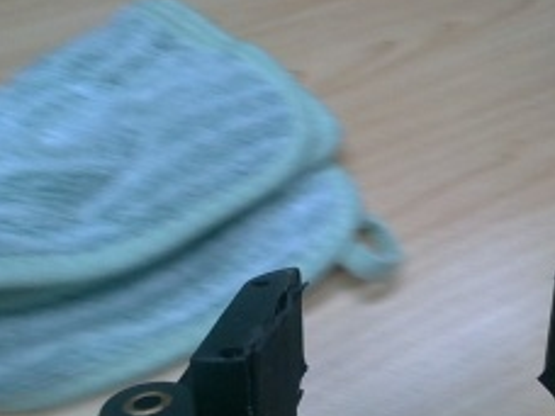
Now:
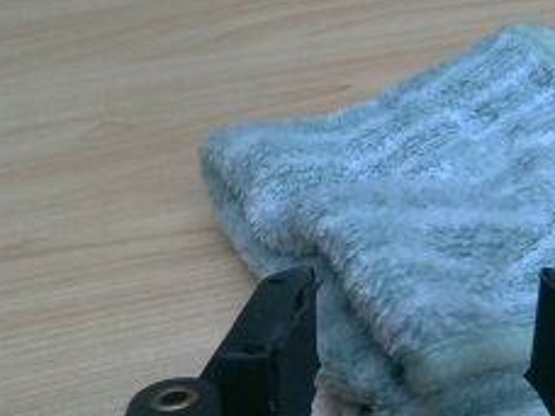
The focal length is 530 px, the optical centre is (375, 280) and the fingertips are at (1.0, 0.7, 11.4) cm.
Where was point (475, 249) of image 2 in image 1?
[24, 195]
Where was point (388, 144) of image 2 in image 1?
[1, 121]
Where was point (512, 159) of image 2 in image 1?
[104, 116]
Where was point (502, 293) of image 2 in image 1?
[63, 230]
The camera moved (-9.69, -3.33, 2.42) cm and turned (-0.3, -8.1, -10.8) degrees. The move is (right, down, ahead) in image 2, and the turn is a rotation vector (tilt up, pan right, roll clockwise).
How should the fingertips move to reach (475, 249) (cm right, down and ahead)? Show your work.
Match in image 1: (24, 195)
Lens distortion: small
With the camera's turn undone = (24, 195) rotated by (0.3, 8.1, 10.8) degrees = (143, 146)
Disparity in x = 143 - 475 = -332 px
Pixels from centre = 143 - 375 = -232 px
Depth = (focal length * move right - pixels from centre * move ahead) / disparity = (530 * (-9.69) - (-232) * 2.42) / (-332) = (-5135.7 - (-561.44)) / (-332) = -4574.26 / (-332) = 13.8 cm
Right of the camera = (x - centre x) * depth / focal length = (475 - 375) * 13.8 / 530 = 2.6 cm
Down from the camera = (y - centre y) * depth / focal length = (249 - 280) * 13.8 / 530 = -0.8 cm
From the fingertips = (right, down, depth) - fingertips = (2.6, -0.8, 13.8) - (1.0, 0.7, 11.4) = (1.6, -1.5, 2.4) cm
Between the fingers? no
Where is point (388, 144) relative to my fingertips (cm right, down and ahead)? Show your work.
Match in image 1: (1, 121)
Lens distortion: small
With the camera's turn undone = (1, 121) rotated by (0.3, 8.1, 10.8) degrees = (135, 75)
Disparity in x = 135 - 388 = -253 px
Pixels from centre = 135 - 375 = -240 px
Depth = (focal length * move right - pixels from centre * move ahead) / disparity = (530 * (-9.69) - (-240) * 2.42) / (-253) = (-5135.7 - (-580.8)) / (-253) = -4554.9 / (-253) = 18.0 cm
Right of the camera = (x - centre x) * depth / focal length = (388 - 375) * 18.0 / 530 = 0.4 cm
Down from the camera = (y - centre y) * depth / focal length = (144 - 280) * 18.0 / 530 = -4.6 cm
From the fingertips = (right, down, depth) - fingertips = (0.4, -4.6, 18.0) - (1.0, 0.7, 11.4) = (-0.6, -5.3, 6.6) cm
Between the fingers? no
